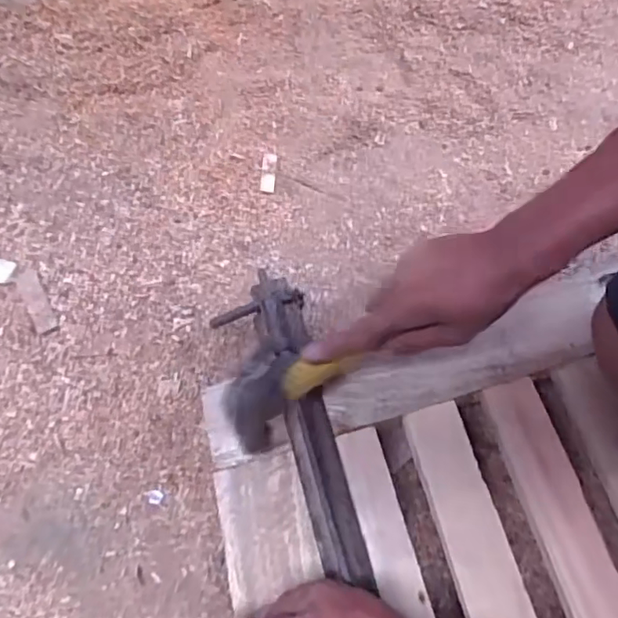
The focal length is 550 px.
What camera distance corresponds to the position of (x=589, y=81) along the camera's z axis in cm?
68.4

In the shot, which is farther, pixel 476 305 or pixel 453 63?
pixel 453 63

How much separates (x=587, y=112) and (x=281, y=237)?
43.1cm

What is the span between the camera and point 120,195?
65.2 centimetres

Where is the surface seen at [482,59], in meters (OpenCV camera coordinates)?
(0.230, -0.331, 0.679)

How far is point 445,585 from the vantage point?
56.7 cm

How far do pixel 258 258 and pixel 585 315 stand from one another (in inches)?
13.73

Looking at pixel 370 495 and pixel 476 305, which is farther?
pixel 370 495

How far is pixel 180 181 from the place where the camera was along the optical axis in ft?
2.157

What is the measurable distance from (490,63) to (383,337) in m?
0.451

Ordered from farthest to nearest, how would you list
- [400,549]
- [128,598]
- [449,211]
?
[449,211] → [128,598] → [400,549]

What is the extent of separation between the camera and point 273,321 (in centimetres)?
49.9

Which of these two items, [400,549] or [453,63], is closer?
[400,549]

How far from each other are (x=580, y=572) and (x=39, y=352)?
1.823 ft

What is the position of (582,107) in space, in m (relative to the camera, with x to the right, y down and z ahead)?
(0.358, -0.264, 0.675)

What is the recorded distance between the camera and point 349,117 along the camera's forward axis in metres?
0.657

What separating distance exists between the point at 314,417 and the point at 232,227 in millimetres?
256

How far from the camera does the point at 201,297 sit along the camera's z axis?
0.630m

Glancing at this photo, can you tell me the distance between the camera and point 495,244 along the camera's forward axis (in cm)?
42.7

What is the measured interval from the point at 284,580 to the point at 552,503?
0.240 m

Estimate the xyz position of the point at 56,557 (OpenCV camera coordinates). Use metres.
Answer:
(-0.239, 0.229, 0.573)

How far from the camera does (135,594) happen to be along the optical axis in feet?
1.866

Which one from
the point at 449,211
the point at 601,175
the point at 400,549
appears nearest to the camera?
the point at 601,175
